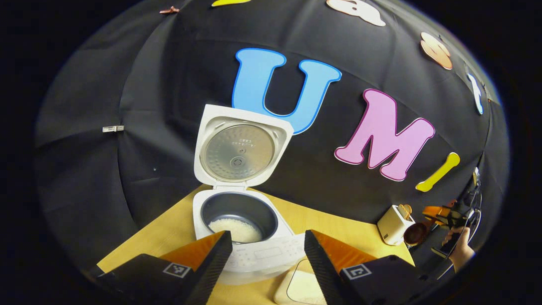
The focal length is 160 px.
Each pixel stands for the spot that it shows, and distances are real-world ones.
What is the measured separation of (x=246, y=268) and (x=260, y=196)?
28.8 centimetres

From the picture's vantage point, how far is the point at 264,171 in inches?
19.11

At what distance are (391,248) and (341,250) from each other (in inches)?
31.86

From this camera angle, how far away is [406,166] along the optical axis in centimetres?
46.2

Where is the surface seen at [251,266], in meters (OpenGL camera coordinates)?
(-0.032, -0.211, -0.197)

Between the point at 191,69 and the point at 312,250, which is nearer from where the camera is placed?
the point at 312,250

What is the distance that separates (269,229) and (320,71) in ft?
1.726

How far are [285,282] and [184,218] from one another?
390mm

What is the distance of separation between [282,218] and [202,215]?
0.209 metres

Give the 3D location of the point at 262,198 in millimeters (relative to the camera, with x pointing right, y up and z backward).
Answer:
(-26, -158, -460)

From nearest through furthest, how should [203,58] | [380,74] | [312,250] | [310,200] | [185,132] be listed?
[312,250] → [380,74] → [203,58] → [185,132] → [310,200]

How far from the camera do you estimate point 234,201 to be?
1.485 feet

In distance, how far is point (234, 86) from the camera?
1.547ft

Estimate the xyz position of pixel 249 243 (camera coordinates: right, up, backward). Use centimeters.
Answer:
(-4.0, -18.7, -24.6)

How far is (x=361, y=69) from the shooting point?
1.203 feet

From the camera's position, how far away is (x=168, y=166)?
65.2cm

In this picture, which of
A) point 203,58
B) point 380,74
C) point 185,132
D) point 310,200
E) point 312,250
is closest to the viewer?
point 312,250

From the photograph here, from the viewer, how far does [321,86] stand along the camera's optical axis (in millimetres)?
423

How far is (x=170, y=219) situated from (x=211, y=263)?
1.535 ft

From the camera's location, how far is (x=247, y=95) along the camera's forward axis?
47.8 centimetres

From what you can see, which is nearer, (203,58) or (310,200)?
(203,58)

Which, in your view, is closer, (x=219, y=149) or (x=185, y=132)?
(x=219, y=149)

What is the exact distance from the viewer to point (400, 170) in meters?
0.477
